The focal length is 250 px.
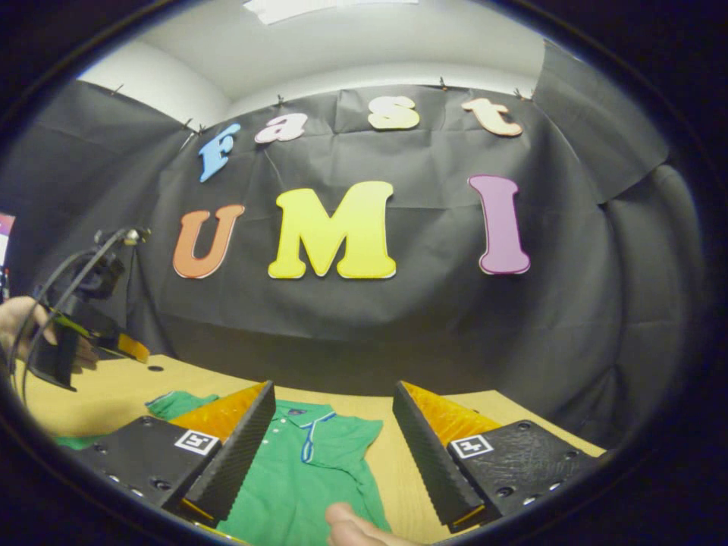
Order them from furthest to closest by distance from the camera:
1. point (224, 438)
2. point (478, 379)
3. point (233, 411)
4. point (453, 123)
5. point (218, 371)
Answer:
1. point (453, 123)
2. point (218, 371)
3. point (478, 379)
4. point (233, 411)
5. point (224, 438)

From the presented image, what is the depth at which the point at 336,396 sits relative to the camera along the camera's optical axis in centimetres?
56.1

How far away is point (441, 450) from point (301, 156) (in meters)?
0.927

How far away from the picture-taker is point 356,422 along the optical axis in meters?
0.408

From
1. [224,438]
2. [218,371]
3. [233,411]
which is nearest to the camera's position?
[224,438]

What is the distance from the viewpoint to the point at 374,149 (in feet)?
2.399

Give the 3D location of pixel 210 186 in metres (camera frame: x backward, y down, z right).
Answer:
(-0.799, -0.417, -0.620)

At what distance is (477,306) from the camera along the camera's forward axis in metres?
0.548

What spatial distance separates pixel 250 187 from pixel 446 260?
2.337ft

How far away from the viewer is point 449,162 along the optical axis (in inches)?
26.22

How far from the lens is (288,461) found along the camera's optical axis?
0.246m

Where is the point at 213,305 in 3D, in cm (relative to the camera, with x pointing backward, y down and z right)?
(-63.7, 11.0, -45.7)

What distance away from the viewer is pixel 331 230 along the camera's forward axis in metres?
0.656

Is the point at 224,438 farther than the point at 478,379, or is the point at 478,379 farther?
the point at 478,379

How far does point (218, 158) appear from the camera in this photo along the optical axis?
85.0cm

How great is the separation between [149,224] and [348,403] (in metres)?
1.124

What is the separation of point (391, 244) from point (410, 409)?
534 mm

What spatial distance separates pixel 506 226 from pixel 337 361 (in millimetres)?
590

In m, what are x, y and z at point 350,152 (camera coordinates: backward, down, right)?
(-0.741, -0.470, -0.035)

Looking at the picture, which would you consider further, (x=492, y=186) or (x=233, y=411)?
(x=492, y=186)

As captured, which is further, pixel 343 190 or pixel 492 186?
pixel 343 190

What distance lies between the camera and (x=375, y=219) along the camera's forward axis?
64.4cm

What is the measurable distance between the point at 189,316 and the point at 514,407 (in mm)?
982
